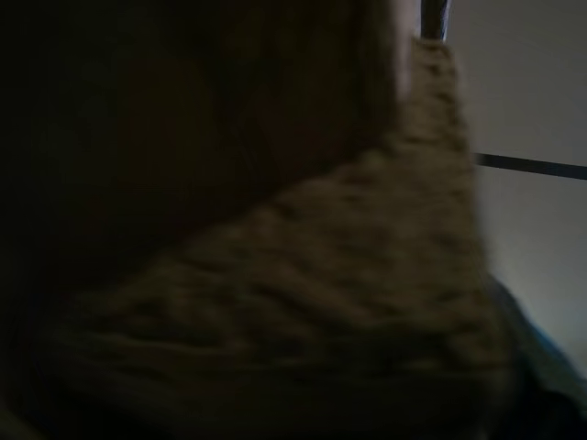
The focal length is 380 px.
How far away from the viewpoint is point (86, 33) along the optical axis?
0.226 ft

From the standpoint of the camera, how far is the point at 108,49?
0.07 meters

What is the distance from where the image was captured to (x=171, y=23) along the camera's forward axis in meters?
0.09

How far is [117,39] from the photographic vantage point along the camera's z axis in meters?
0.07

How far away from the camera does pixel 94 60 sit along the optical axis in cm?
6.8

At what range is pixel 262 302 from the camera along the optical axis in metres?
0.06

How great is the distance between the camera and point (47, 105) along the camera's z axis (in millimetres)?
66

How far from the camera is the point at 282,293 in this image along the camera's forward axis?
0.208 feet
